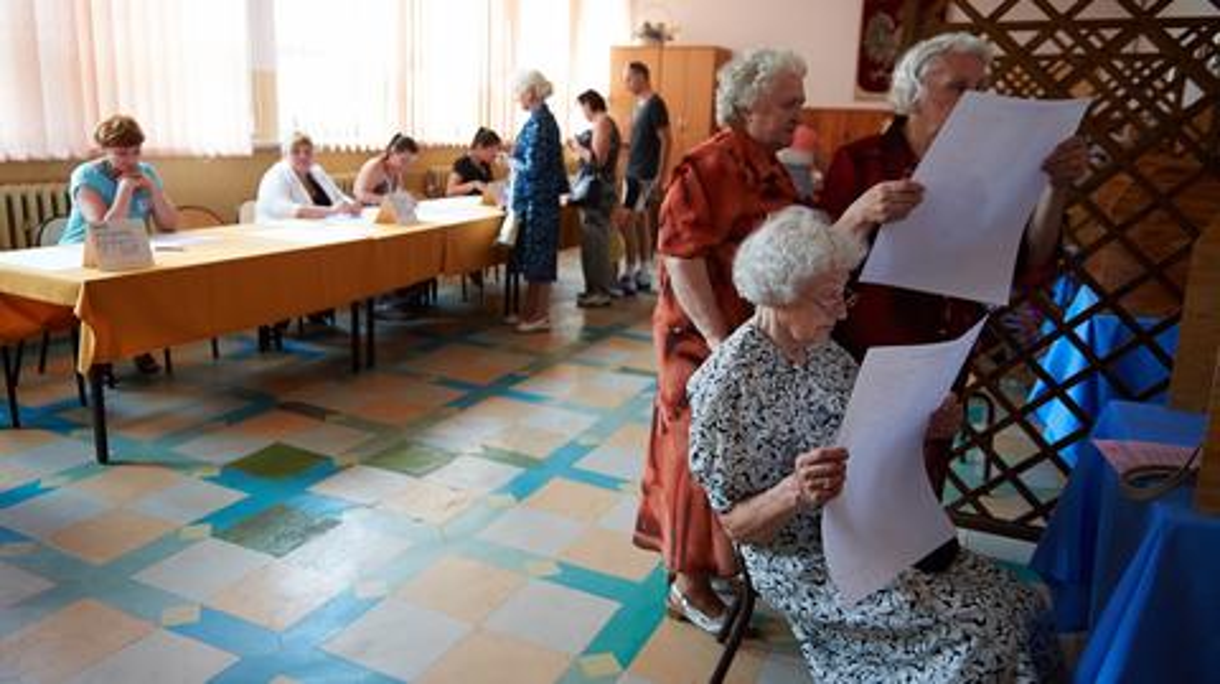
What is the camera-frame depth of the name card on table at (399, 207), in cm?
444.9
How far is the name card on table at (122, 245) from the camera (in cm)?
301.6
